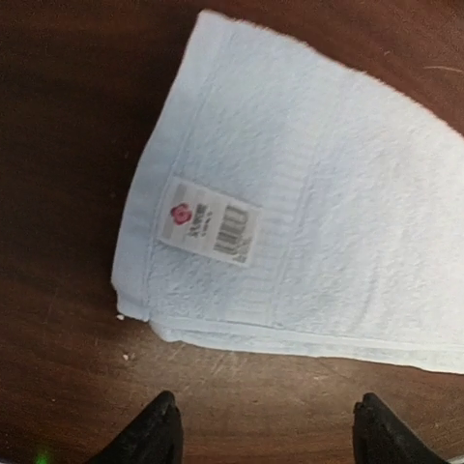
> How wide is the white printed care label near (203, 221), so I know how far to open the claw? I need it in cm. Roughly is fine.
Approximately 3cm.
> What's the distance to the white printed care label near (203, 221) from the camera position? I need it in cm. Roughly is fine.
Approximately 15cm.
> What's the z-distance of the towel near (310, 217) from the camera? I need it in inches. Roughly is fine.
Approximately 7in.
